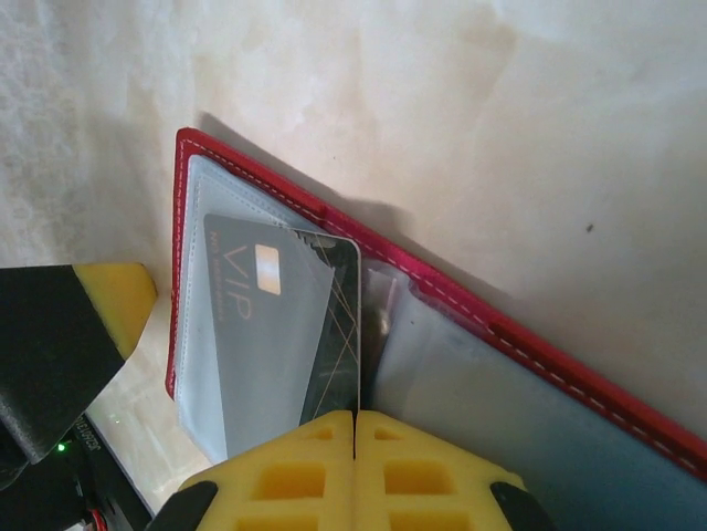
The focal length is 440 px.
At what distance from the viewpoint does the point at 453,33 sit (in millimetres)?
71

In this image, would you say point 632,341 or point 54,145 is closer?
point 632,341

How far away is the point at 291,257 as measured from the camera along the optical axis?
10.6 centimetres

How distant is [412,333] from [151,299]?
0.389ft

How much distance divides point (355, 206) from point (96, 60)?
0.144 metres

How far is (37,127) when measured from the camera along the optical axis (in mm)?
243

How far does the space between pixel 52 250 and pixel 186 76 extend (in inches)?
8.15

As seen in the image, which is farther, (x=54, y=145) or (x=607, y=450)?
(x=54, y=145)

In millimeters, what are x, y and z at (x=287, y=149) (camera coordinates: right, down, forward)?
(-16, -29, 104)

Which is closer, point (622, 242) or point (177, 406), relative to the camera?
point (622, 242)

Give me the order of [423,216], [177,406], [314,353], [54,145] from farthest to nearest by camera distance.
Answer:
1. [54,145]
2. [177,406]
3. [314,353]
4. [423,216]

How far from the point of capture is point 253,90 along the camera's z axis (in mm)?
108

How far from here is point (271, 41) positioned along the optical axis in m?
0.100

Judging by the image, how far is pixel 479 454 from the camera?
8.2 cm

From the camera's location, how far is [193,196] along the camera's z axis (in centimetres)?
13.0

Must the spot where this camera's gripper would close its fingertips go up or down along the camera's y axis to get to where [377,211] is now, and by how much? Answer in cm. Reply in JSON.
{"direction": "up", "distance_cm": 4.7}

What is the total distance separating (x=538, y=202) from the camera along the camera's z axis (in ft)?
0.220

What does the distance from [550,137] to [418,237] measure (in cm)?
2.9

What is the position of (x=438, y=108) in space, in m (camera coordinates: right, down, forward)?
(0.015, -0.028, 0.075)

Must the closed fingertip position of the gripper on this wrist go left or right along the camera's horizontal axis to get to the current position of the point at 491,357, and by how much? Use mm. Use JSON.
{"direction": "right", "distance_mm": 24}

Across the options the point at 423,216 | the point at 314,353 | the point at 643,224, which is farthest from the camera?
the point at 314,353

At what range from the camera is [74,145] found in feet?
0.676

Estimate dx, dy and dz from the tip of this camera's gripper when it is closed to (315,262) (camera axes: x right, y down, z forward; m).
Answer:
(-0.009, -0.037, 0.007)

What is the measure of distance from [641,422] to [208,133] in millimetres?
122

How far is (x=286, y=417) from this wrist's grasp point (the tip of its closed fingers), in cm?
3.2

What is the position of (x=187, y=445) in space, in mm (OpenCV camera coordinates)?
(-71, 75, 184)

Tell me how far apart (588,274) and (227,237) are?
0.093 m
